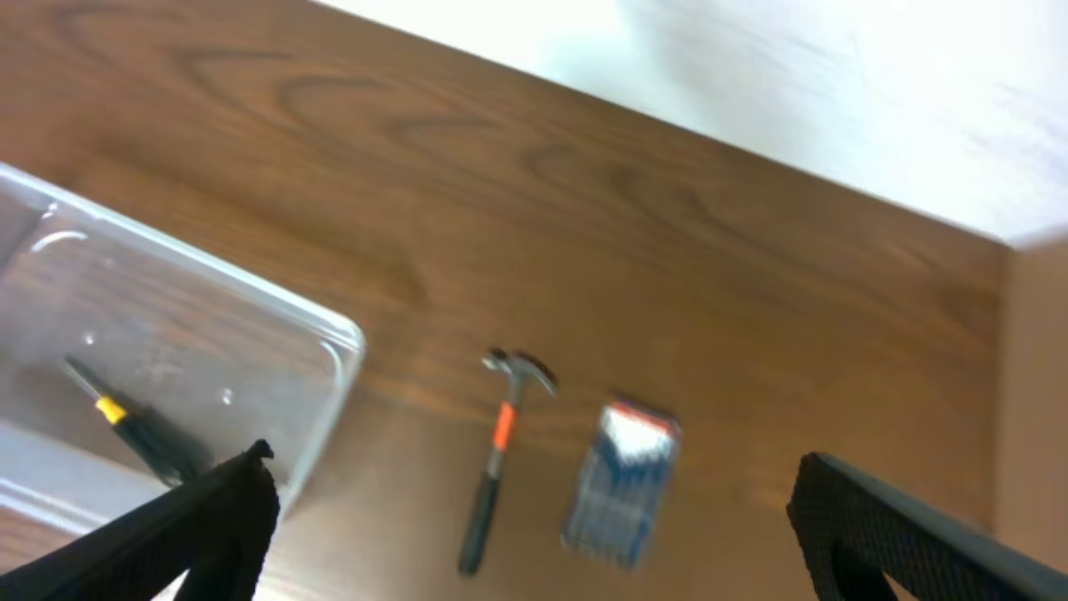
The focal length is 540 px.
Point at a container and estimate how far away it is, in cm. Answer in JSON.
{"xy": [206, 343], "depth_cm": 45.3}
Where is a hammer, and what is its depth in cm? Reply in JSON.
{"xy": [518, 364], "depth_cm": 49.0}
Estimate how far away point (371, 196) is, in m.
0.505
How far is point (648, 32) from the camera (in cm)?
46.6
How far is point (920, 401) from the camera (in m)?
0.555
